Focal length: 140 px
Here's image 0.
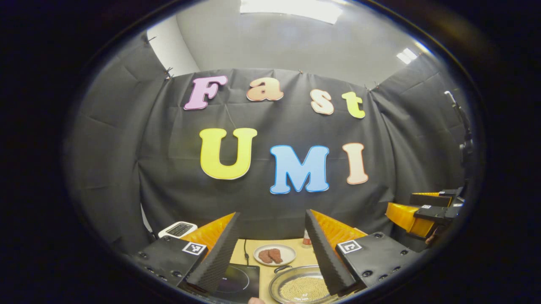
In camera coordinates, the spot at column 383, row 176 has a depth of 810 mm.
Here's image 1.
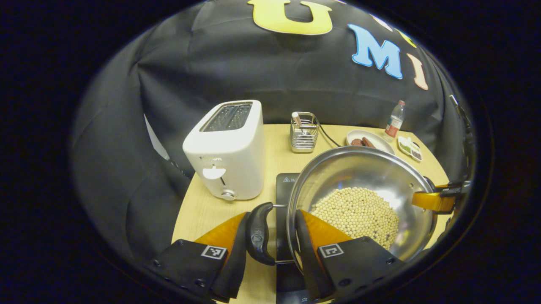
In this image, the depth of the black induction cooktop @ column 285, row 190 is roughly 265 mm.
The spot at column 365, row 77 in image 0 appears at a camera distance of 1812 mm.
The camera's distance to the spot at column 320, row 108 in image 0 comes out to 905 mm.
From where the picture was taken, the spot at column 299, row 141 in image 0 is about 828 mm away.
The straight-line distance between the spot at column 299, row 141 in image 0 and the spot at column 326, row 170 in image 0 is 271 mm.
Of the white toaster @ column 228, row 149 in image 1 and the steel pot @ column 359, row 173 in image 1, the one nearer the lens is the white toaster.
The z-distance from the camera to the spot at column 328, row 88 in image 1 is 463 mm.
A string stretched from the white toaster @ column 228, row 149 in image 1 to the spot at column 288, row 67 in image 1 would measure 438 mm.
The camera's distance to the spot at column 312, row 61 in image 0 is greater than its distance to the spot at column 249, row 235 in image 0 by 1104 mm.
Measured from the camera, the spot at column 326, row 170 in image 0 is 806 mm away.
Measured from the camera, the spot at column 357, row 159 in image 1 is 221 mm away.
